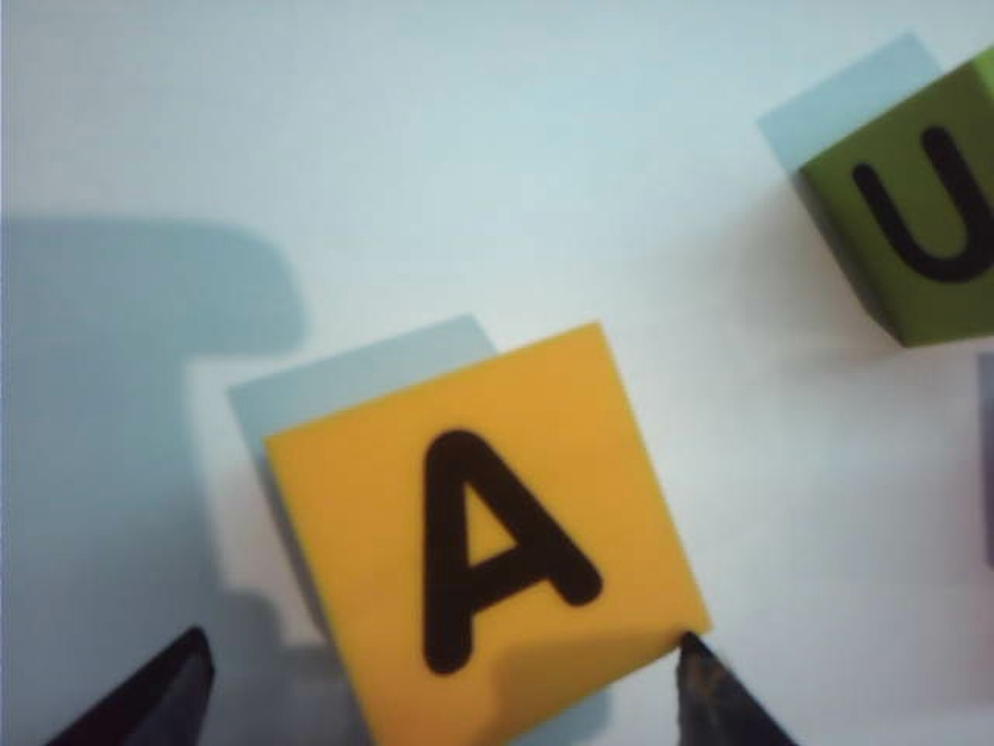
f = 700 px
What's the fingertip-to-target distance if the target is the lime green block in cm?
Answer: 12.4 cm
